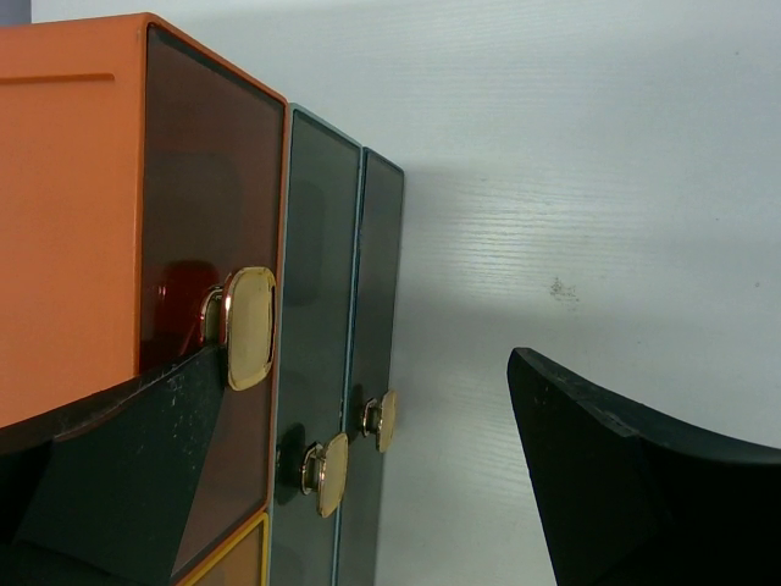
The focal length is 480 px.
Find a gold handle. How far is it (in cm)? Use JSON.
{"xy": [248, 327], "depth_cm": 15.0}
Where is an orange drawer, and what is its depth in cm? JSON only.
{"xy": [201, 183], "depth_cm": 14.1}
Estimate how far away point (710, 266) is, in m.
0.281
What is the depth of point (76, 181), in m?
0.128
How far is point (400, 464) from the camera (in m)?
0.354
